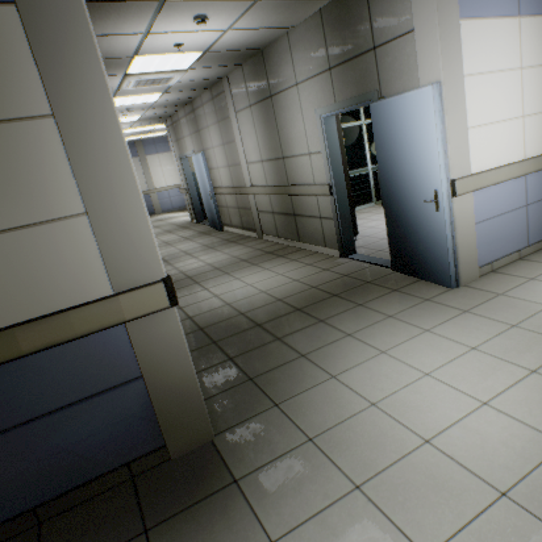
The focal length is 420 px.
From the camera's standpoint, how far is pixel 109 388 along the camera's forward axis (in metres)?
2.58

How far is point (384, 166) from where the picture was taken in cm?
477

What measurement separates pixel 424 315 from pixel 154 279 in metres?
2.56

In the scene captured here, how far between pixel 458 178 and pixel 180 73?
17.0 feet

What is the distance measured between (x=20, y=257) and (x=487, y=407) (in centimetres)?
276

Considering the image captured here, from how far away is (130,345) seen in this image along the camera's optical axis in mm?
2583

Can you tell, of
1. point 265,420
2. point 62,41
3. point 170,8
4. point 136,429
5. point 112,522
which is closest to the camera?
point 62,41

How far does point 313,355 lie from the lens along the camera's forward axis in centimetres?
364

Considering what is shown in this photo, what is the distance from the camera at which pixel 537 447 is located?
6.85ft

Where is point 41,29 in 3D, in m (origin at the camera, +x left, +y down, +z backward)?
(1.08, -1.15, -2.15)

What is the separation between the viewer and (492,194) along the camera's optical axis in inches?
172

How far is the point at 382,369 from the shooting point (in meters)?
3.18

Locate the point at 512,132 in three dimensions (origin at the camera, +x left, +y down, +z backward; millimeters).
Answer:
(-2660, -1526, -4350)

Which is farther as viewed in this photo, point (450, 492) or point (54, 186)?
point (54, 186)

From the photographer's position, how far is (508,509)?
5.94ft

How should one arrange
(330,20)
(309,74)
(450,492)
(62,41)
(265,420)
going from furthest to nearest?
(309,74) → (330,20) → (265,420) → (62,41) → (450,492)

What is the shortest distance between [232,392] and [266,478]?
1.04 metres

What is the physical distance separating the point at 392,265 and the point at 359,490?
346 centimetres

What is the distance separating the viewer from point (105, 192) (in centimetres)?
237

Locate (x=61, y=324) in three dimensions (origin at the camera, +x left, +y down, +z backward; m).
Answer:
(1.09, 0.28, -2.36)

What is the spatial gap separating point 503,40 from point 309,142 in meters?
2.90

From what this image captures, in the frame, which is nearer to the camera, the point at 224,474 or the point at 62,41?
the point at 62,41

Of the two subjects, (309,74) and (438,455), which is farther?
(309,74)
